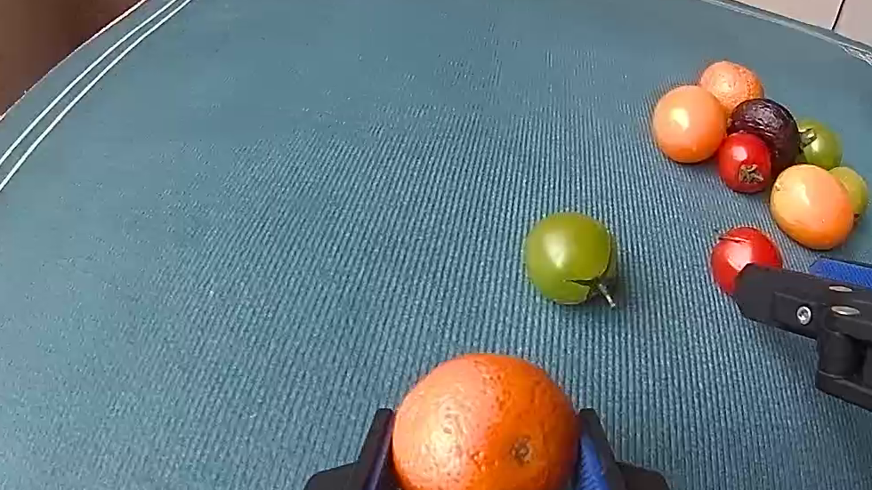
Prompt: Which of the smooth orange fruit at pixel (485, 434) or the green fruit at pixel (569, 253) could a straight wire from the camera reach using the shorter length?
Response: the smooth orange fruit

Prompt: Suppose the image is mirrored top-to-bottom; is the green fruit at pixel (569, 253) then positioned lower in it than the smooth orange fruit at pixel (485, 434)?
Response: yes

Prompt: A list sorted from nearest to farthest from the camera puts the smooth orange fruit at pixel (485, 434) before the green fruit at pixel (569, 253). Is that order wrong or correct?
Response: correct

